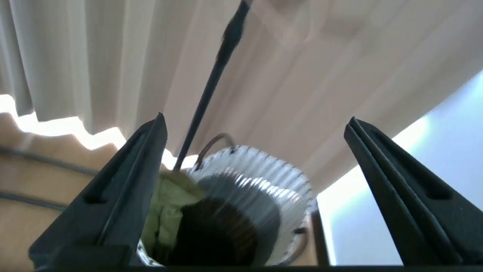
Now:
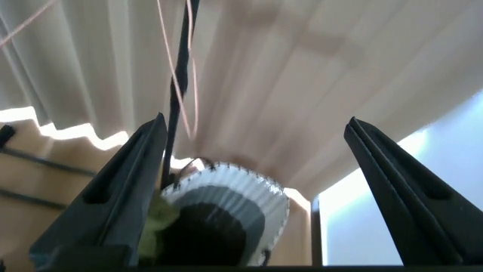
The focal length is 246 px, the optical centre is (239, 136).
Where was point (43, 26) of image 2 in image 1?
out of view
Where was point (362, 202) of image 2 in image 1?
[366, 193]
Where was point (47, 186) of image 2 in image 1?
[27, 182]
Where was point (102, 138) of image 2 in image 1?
[92, 134]
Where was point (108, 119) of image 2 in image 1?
[101, 113]
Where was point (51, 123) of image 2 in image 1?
[33, 113]
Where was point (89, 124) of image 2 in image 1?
[77, 117]
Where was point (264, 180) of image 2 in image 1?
[284, 163]
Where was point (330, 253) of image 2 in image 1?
[336, 253]
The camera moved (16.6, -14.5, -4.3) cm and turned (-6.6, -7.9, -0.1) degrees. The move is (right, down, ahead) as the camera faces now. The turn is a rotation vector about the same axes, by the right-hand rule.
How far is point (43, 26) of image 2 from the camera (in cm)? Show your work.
Same point in image 1: out of view, so can't triangulate
Depth ≈ 71.2 cm
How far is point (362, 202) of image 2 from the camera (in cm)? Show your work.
Same point in image 1: (366, 193)
Lens distortion: small
With the camera's turn undone = (366, 193) rotated by (6.6, 7.9, 0.1) degrees = (409, 168)
Shift in x = 409 − 362 = 47 px
Pixels from centre = 409 − 239 = 170 px
Depth = (focal length × move right − pixels from centre × move ahead) / shift = (246 × 16.6 − 170 × (-4.3)) / 47 = (4083.6 − (-731)) / 47 = 4814.6 / 47 = 102.4 cm
